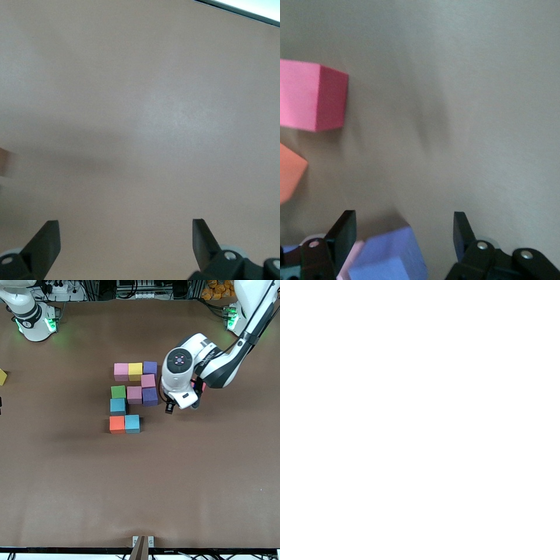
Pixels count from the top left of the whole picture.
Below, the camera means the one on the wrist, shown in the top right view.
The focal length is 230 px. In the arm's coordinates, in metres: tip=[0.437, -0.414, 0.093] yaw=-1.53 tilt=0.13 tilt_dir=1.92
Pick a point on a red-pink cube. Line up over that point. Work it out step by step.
Red-pink cube: pixel (301, 96)
Where the gripper would land: (420, 185)
Error right in the picture: about -0.100 m
Error up in the picture: about 0.100 m
Picture right, in the arm's axes = (cos(yaw), sin(yaw)) = (cos(-1.53), sin(-1.53)) = (0.041, -0.999)
Picture up, in the arm's axes = (-sin(yaw), cos(yaw)) = (0.999, 0.041)
Move = error right * picture right + error up * picture up = -0.100 * (0.041, -0.999) + 0.100 * (0.999, 0.041) = (0.096, 0.104) m
Goal = tip + move = (0.437, -0.414) + (0.096, 0.104) = (0.533, -0.310) m
Length of the move = sqrt(0.096^2 + 0.104^2) = 0.142 m
Lined up before the move (within 0.02 m)? 0.142 >= 0.02, so no
